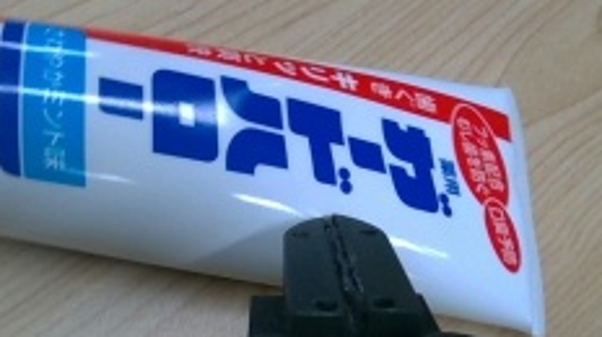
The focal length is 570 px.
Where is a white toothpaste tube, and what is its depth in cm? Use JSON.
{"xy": [110, 143], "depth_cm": 10.4}
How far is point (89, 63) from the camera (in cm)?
10.4
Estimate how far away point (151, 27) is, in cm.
14.7
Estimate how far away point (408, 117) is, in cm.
12.1
